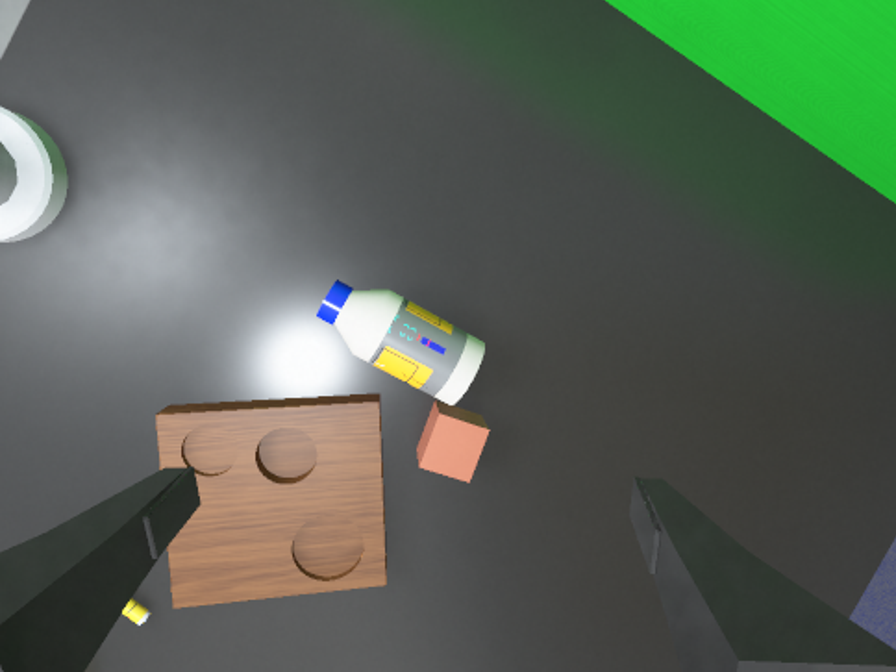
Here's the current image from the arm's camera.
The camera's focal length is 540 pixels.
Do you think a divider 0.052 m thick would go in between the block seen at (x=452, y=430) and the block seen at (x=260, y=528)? no
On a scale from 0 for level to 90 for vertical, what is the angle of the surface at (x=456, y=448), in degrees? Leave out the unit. 0
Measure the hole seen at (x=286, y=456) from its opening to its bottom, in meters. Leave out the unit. 0.012
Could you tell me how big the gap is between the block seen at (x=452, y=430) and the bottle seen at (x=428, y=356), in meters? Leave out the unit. 0.007
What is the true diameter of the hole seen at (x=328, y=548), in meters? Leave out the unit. 0.053
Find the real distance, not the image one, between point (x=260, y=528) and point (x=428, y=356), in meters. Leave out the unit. 0.181
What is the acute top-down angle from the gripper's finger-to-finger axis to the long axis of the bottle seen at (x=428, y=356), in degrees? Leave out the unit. 30
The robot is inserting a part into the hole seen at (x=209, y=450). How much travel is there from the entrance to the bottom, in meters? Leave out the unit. 0.005
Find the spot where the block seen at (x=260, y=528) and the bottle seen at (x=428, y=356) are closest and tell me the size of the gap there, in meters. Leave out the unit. 0.023
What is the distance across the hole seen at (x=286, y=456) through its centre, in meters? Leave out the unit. 0.043
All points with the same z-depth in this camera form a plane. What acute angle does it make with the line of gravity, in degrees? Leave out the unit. 79
